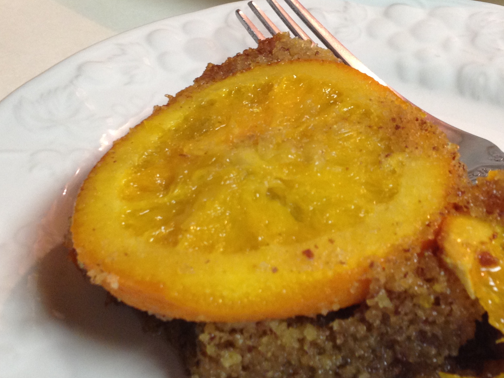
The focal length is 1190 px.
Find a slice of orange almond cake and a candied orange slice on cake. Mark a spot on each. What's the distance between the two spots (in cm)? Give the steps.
Slice of orange almond cake: pixel (369, 269), depth ≈ 22.5 cm
Candied orange slice on cake: pixel (263, 195), depth ≈ 23.5 cm
Gap in the image plane ≈ 2.4 cm
Depth gap = 23.5 - 22.5 = 1.0 cm
Total distance = √(gap in the image plane² + depth gap²) = √(2.4² + 1.0²) = 2.6 cm
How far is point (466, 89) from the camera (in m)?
0.29
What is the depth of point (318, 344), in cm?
22.8
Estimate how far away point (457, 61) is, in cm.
28.8
